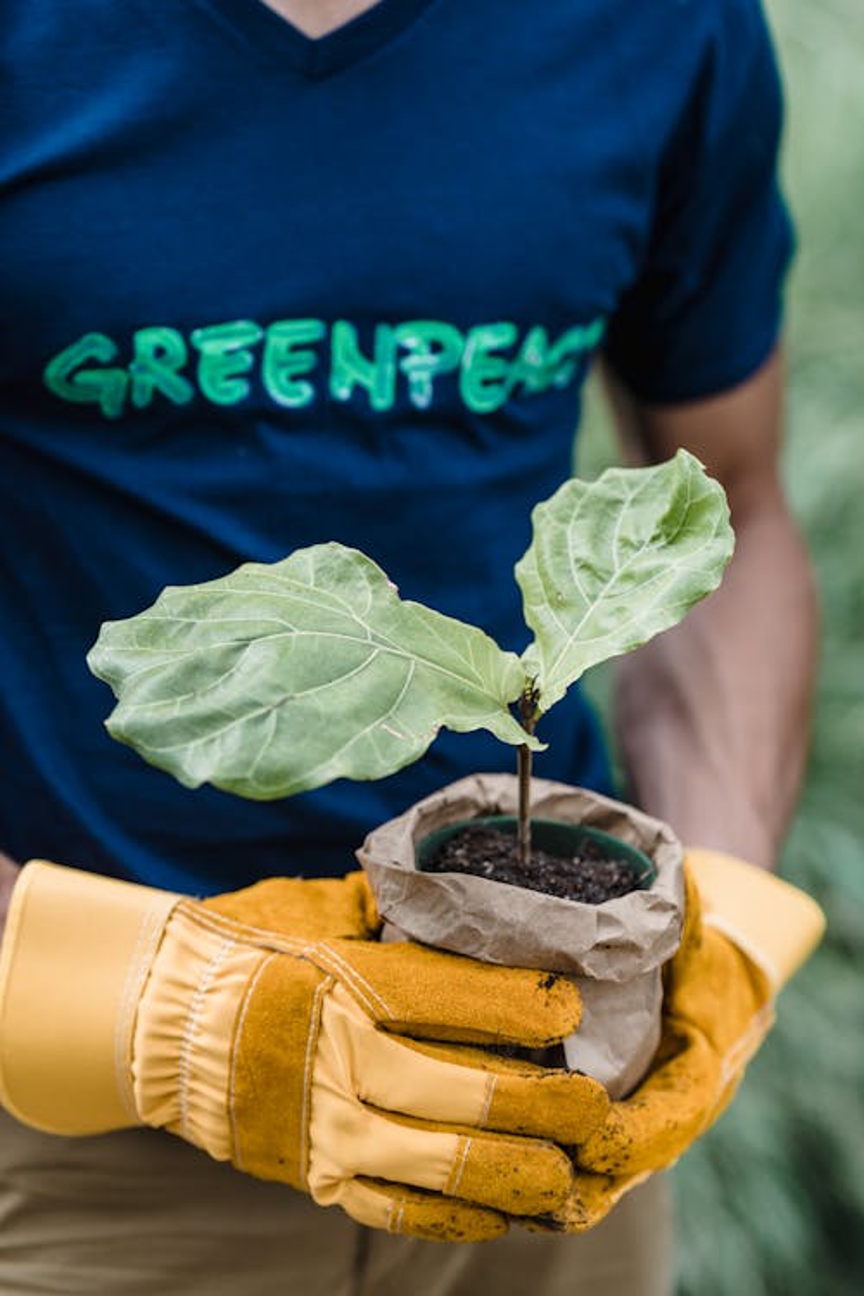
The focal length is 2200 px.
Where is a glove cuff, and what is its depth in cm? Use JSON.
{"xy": [757, 913], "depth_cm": 115.2}
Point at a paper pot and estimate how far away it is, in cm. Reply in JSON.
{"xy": [545, 920], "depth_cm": 94.0}
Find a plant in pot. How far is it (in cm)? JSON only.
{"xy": [420, 674], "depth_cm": 89.7}
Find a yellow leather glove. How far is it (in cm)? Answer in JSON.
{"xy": [698, 1027], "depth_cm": 105.8}
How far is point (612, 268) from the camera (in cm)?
120.8
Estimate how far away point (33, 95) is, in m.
1.066
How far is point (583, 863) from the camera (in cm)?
101.0
